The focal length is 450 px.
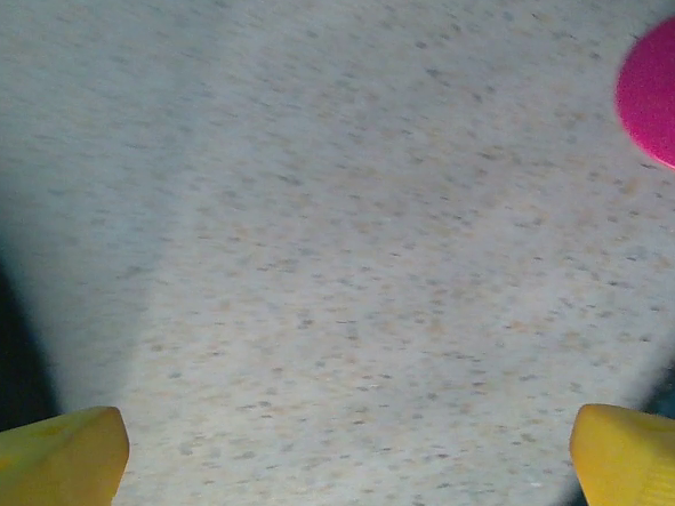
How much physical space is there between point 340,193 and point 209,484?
6.01 inches

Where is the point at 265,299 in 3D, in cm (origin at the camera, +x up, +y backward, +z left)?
(-2.3, -21.8, 3.5)

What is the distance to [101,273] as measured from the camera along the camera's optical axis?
0.246 metres

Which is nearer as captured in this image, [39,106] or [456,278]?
[456,278]

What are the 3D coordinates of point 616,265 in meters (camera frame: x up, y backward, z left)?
(-0.005, -0.181, -0.114)

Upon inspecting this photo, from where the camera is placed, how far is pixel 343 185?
8.56 inches

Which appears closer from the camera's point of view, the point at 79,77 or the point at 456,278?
the point at 456,278

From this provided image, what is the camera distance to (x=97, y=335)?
9.43 inches

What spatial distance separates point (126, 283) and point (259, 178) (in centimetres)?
9.3

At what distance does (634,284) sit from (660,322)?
0.056 feet

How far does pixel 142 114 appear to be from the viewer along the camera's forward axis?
0.257m

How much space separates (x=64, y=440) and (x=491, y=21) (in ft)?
0.757

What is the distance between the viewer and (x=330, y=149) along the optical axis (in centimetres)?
22.2

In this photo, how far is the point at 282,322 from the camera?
0.214 metres

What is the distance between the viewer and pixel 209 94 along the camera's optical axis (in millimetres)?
247

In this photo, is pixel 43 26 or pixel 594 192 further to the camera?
pixel 43 26

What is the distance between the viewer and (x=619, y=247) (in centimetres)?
18.2
